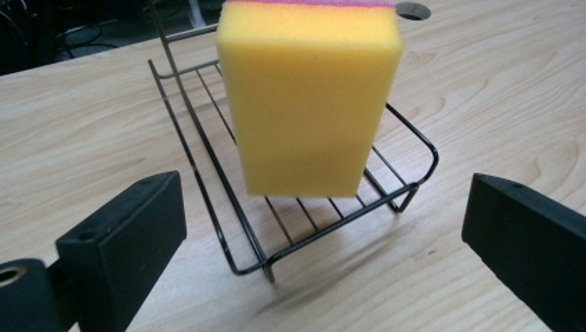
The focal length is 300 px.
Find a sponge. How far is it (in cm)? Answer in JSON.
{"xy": [310, 51], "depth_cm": 10.9}
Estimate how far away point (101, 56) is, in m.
0.34
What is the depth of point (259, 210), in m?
0.23
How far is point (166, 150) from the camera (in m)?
0.26
